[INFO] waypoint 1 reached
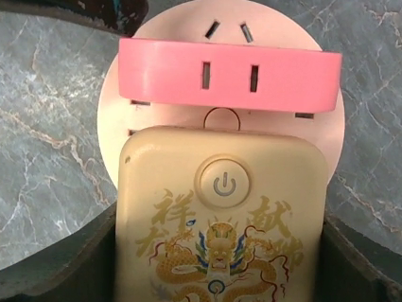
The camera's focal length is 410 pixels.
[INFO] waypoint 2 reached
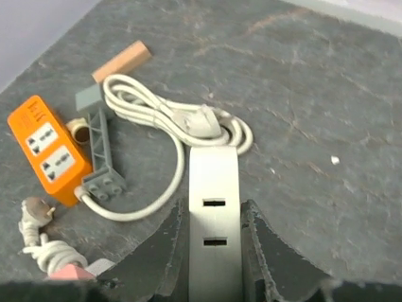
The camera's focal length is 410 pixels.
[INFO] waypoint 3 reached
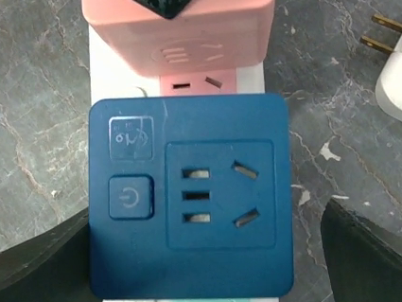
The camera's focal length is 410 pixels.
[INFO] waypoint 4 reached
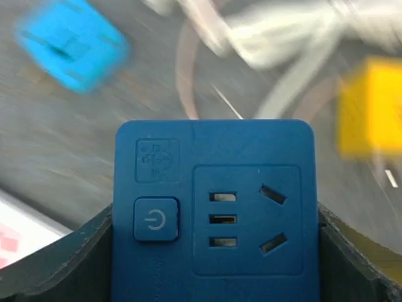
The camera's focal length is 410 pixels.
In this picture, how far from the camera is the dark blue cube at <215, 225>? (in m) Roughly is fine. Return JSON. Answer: {"estimate_m": 0.11}
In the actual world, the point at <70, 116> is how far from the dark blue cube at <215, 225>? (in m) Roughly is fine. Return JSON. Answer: {"estimate_m": 0.23}
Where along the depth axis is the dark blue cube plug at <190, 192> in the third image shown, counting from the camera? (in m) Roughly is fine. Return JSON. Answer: {"estimate_m": 0.12}
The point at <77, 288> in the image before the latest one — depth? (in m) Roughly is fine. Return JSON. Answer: {"estimate_m": 0.11}
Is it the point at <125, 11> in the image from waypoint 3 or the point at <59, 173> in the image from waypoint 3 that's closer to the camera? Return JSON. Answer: {"estimate": "point at <125, 11> in the image from waypoint 3"}
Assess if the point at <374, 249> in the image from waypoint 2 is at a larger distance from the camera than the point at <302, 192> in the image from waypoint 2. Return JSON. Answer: {"estimate": false}
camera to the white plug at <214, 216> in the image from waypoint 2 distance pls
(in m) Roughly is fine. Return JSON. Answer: {"estimate_m": 0.13}
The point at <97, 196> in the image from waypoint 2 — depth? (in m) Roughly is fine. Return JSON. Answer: {"estimate_m": 0.41}
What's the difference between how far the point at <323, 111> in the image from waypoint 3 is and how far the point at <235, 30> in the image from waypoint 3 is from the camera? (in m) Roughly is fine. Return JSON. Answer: {"estimate_m": 0.07}
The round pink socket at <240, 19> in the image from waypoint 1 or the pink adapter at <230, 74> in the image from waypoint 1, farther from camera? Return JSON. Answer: {"estimate": "round pink socket"}
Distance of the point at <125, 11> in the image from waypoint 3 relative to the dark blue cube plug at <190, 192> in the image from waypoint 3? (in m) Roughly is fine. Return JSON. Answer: {"estimate_m": 0.06}
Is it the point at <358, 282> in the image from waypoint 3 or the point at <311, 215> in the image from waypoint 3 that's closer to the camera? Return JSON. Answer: {"estimate": "point at <358, 282> in the image from waypoint 3"}
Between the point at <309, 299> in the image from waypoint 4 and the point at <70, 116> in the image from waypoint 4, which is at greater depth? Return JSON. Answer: {"estimate": "point at <70, 116> in the image from waypoint 4"}
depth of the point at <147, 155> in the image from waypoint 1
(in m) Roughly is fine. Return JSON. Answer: {"estimate_m": 0.11}
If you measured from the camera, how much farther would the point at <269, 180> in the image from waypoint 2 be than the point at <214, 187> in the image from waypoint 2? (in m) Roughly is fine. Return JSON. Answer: {"estimate_m": 0.23}
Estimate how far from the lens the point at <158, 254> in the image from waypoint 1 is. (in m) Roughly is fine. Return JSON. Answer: {"estimate_m": 0.11}
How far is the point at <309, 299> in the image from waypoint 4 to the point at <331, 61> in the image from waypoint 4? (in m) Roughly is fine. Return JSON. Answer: {"estimate_m": 0.26}
